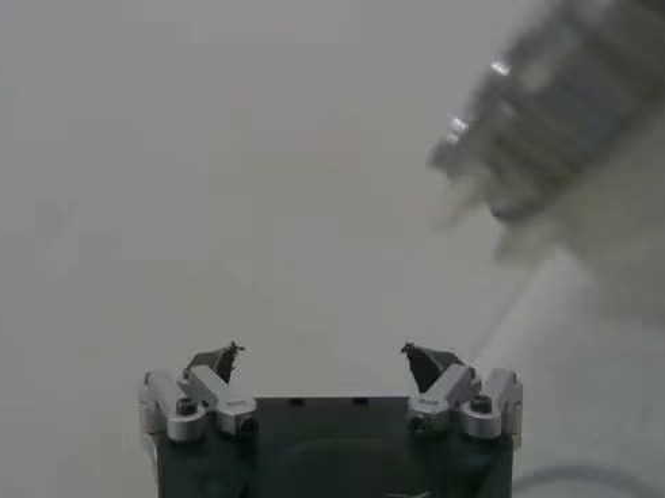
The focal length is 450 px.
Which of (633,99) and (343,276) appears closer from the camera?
(633,99)

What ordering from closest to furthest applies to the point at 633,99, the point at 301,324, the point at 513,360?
the point at 633,99 → the point at 513,360 → the point at 301,324

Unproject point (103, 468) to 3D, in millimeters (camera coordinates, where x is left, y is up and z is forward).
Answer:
(309, -297, 572)

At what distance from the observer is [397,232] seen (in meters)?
0.641

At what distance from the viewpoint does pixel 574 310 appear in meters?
0.481

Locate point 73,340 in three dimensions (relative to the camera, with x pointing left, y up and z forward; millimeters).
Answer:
(354, -125, 580)

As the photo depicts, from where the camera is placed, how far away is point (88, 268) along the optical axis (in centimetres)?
59.0

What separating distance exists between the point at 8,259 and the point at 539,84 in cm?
65.6

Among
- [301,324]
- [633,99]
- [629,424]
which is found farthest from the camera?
[301,324]

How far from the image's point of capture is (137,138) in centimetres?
61.3

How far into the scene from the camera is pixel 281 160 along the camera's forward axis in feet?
2.070

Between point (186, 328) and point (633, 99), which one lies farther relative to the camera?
point (186, 328)

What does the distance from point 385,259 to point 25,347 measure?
511 millimetres

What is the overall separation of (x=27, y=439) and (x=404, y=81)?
2.362ft

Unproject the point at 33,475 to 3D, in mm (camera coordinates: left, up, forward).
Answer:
(401, -304, 560)

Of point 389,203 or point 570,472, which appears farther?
point 389,203

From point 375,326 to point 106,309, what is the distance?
374 mm

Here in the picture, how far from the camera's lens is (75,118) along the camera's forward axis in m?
0.606

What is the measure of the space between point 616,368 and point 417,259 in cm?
29.1

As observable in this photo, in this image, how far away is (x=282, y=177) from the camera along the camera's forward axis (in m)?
0.630

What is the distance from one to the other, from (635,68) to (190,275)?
0.523m

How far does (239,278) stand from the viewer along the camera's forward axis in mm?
614

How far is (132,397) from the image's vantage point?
1.915 feet
